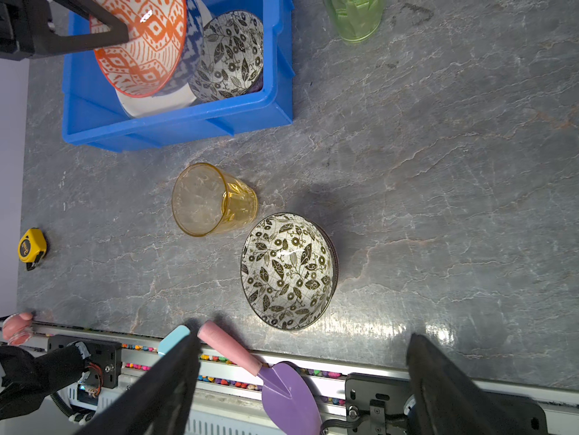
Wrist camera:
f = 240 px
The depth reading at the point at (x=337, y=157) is 32.7 cm.
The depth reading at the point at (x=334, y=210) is 32.7 cm.
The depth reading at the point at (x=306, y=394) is 32.2 cm.
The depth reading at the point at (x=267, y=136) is 37.0 cm.
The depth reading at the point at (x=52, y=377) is 42.3 cm.
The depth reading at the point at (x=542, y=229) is 24.1 cm.
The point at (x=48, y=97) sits 59.8 cm from the camera.
